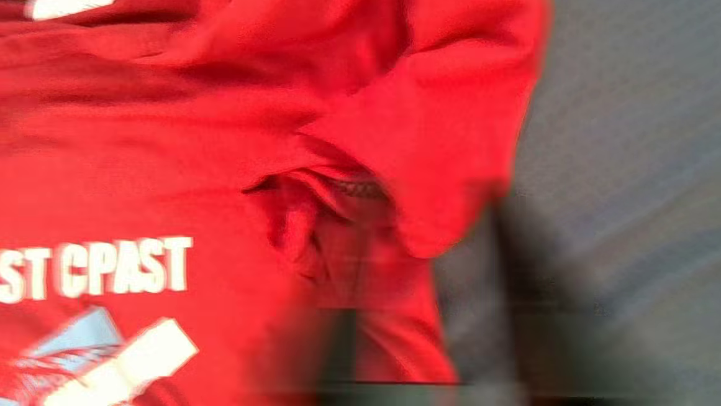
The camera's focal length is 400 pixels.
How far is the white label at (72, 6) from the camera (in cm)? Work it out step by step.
Actual size ≈ 3.6 cm
Opposite edges: (26, 8), (105, 6)
Size in pixels = √((105 − 26)² + (8 − 6)²) = 79 px
Distance from the camera = focal length × actual size / size in pixels = 400 × 3.6 / 79 = 18.2 cm
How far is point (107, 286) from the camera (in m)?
0.198
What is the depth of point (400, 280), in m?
0.164
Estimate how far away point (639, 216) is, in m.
0.190
